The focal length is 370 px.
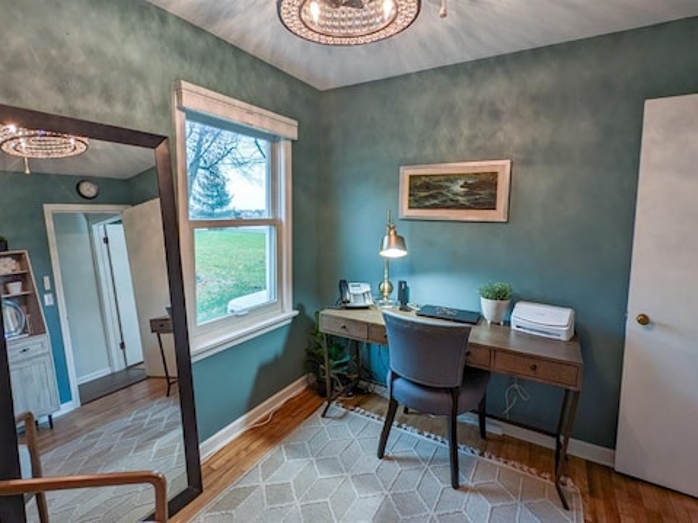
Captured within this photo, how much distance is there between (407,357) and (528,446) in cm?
108

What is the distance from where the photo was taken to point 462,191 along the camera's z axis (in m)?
2.47

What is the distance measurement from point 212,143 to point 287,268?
1.02 m

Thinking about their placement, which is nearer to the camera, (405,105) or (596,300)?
(596,300)

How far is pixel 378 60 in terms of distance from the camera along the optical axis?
2.37m

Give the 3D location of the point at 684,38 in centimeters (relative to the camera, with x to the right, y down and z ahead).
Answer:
(164, -110, 188)

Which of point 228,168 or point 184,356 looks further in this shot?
point 228,168

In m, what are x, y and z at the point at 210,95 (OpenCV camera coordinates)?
(-0.75, -0.90, 1.97)

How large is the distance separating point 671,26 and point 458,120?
3.51 ft

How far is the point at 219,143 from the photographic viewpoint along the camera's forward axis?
7.27 ft

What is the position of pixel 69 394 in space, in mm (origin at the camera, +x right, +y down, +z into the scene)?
(-1174, 555, 1507)

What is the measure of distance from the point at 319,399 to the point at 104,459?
5.10 ft

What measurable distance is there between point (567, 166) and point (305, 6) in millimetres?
1707

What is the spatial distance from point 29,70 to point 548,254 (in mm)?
2648

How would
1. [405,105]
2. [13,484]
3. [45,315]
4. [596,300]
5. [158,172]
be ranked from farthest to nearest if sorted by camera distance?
[405,105]
[596,300]
[158,172]
[45,315]
[13,484]

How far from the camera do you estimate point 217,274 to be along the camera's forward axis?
89.9 inches

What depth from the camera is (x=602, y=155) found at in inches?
81.8

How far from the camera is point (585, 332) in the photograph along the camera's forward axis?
2.19 m

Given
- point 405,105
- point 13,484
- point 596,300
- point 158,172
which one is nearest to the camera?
point 13,484

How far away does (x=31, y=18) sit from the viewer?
4.35 feet

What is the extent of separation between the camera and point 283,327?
9.07ft

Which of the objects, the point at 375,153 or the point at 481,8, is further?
the point at 375,153

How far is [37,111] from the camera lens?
53.6 inches
